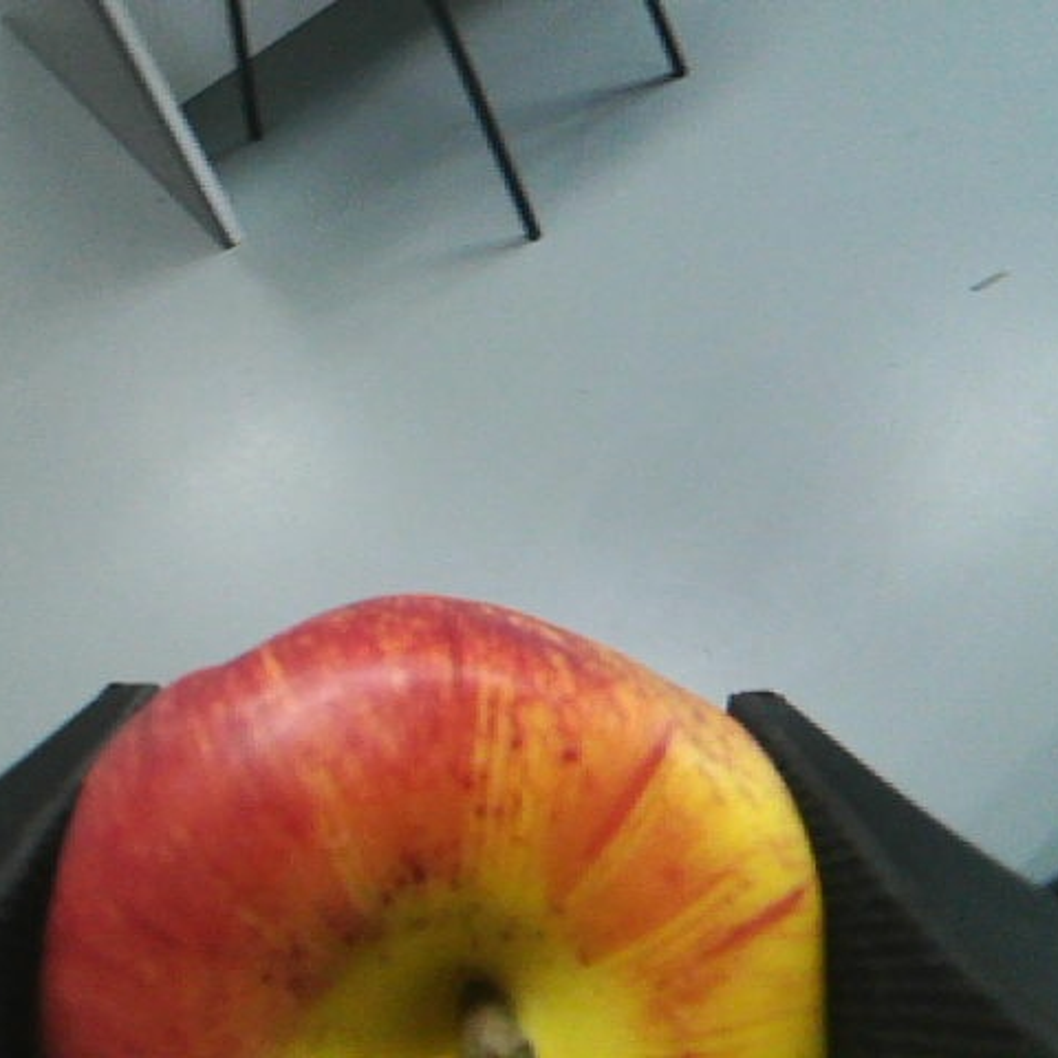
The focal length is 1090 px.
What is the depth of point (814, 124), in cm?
147.1
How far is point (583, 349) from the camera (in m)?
1.364
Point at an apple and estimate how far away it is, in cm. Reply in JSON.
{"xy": [430, 827], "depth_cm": 9.3}
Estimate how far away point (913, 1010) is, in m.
0.082
